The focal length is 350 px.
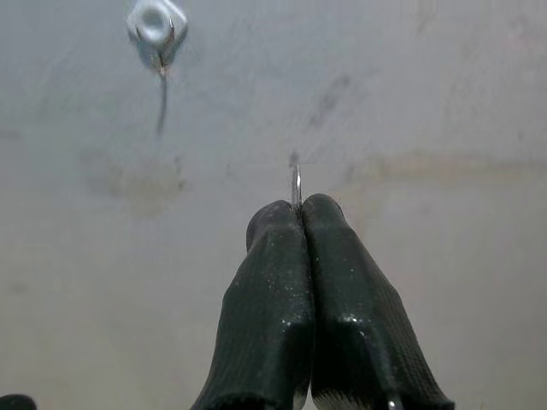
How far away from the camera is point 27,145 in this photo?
1.217 ft

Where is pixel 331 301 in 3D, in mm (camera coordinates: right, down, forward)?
(10, 17, 60)

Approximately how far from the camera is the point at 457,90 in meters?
0.272

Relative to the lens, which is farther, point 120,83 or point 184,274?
point 184,274

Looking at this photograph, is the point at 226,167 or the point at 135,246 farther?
the point at 135,246

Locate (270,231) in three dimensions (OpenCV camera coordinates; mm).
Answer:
(-1, 6, 74)

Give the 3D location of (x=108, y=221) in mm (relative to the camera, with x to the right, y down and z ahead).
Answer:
(-188, 22, 394)

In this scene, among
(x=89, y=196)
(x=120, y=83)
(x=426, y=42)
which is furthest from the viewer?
(x=89, y=196)

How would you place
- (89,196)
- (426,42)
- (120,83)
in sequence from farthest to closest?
(89,196), (120,83), (426,42)

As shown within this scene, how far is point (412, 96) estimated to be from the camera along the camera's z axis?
28.0 centimetres

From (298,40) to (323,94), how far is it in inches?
1.84

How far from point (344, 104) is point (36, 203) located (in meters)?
0.366

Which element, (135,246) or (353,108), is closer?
(353,108)

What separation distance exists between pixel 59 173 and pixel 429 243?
39.4cm

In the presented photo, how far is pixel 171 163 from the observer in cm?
34.7

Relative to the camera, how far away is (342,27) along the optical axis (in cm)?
26.7

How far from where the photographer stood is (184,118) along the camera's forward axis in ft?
1.060

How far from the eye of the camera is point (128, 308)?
0.448 metres

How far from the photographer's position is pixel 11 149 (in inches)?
14.88

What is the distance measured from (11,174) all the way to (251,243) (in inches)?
16.92

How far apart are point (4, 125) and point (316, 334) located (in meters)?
0.435

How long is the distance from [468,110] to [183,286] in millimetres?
344

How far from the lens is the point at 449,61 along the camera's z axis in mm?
264
